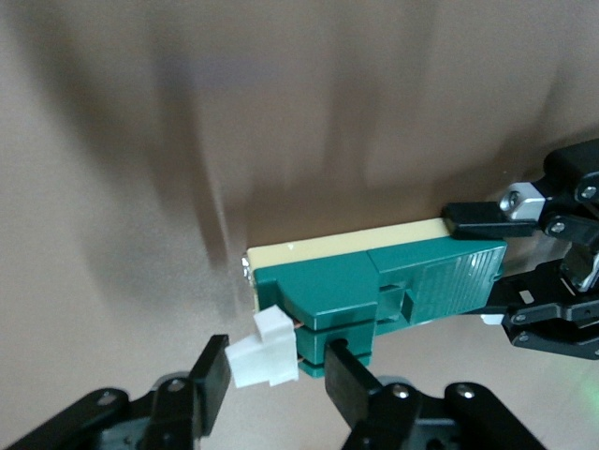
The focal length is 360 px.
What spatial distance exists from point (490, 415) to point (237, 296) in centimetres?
12.2

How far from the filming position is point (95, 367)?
0.188 metres

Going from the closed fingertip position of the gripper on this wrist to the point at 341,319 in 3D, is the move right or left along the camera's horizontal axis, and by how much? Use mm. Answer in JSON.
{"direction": "right", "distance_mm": 26}

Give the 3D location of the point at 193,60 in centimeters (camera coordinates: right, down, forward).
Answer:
(-3.7, -5.6, 12.2)

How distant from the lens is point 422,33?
0.135 m

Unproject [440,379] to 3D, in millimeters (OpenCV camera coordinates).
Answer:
(107, 118, 279)

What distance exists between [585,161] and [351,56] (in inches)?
4.32

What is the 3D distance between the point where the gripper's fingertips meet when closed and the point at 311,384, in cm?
9.3

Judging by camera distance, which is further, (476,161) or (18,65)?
(476,161)

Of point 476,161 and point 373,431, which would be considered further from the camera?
point 476,161

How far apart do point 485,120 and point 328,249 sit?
92 mm

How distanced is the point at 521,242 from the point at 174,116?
20.2 cm

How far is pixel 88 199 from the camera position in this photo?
0.457 ft

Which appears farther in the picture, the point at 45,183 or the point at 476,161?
the point at 476,161

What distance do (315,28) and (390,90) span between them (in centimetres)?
3.9

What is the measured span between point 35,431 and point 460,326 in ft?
0.771

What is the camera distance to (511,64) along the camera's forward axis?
150mm

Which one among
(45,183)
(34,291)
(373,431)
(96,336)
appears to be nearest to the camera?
(373,431)

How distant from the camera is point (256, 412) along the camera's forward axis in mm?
244

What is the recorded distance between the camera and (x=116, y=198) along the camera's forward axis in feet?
0.465

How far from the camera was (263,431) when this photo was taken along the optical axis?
260mm

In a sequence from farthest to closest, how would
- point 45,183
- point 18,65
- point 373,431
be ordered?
point 45,183
point 18,65
point 373,431

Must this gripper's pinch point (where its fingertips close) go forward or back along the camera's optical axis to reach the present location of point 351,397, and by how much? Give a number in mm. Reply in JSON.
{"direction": "back", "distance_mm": 50}

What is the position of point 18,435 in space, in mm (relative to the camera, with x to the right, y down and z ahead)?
(-158, 116, 201)

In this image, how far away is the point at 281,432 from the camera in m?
0.266

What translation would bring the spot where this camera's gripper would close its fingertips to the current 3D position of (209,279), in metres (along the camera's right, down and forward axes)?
(-0.034, -0.034, 0.010)

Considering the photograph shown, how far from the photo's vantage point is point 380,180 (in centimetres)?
16.6
